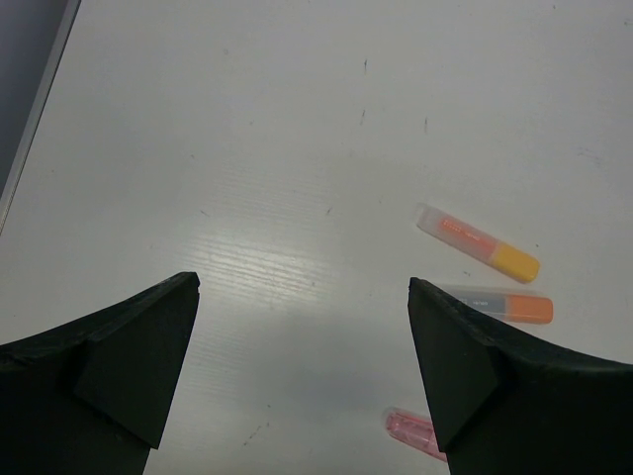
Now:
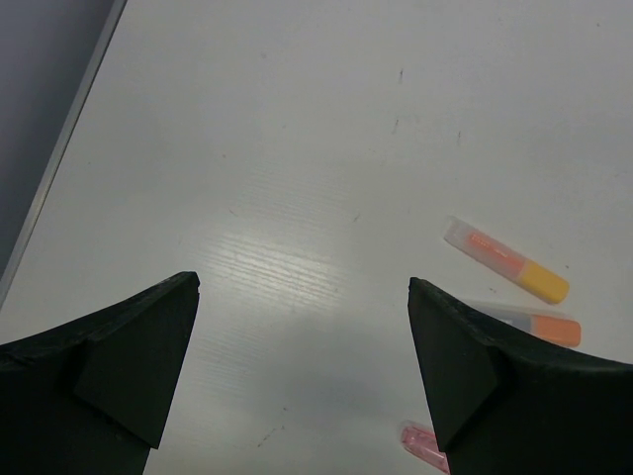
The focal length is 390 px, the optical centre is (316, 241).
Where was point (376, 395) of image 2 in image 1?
[359, 385]
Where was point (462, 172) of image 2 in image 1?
[431, 159]
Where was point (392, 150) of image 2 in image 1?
[360, 141]
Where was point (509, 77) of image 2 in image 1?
[472, 63]
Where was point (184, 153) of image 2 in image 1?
[151, 156]
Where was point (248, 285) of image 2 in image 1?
[225, 285]
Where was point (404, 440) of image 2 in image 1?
[388, 427]
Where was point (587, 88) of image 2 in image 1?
[546, 70]
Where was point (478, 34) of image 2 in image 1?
[439, 21]
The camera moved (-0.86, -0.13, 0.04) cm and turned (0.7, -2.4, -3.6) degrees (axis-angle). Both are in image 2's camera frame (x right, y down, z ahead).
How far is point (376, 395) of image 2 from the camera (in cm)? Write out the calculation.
In image 1: (359, 385)
Lens distortion: small
With the camera's turn undone = (359, 385) rotated by (-0.7, 2.4, 3.6) degrees = (366, 394)
Parallax in x = 366 − 376 = -10 px
Pixels from centre = 366 − 316 = 50 px
Depth = (focal length × move right − pixels from centre × move ahead) / parallax = (390 × (-0.86) − 50 × 0.04) / (-10) = (-335.4 − 2) / (-10) = -337.4 / (-10) = 33.7 cm
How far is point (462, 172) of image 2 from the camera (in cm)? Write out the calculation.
In image 1: (431, 159)
Lens distortion: small
With the camera's turn undone = (431, 159) rotated by (-0.7, 2.4, 3.6) degrees = (454, 171)
Parallax in x = 454 − 462 = -8 px, too small to triangulate
Depth by eye ≈ 37.9 cm
